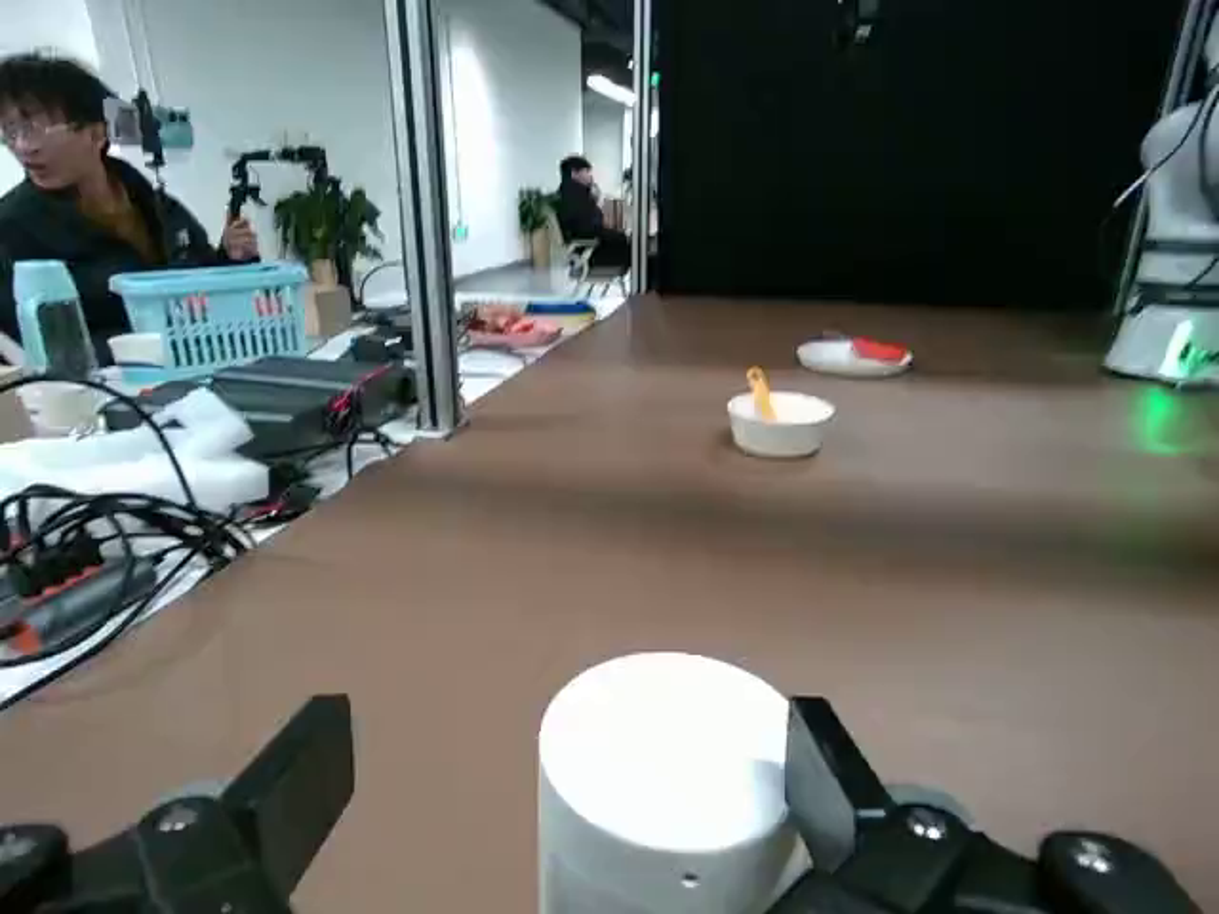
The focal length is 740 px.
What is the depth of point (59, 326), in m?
0.975
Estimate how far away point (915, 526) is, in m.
0.660
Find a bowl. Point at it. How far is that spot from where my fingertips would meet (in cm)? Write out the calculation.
Where the fingertips would meet: at (573, 707), depth ≈ 15.6 cm
Bowl: at (793, 433), depth ≈ 80.5 cm
Ahead = object depth − fingertip depth = 80.5 − 15.6 = 64.9 cm
Right of the fingertips ≈ 20.4 cm
Down from the fingertips ≈ -8.8 cm
Straight-line distance = √(ahead² + right² + down²) = √(64.9² + 20.4² + (-8.8)²) = 68.6 cm
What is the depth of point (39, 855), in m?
0.091
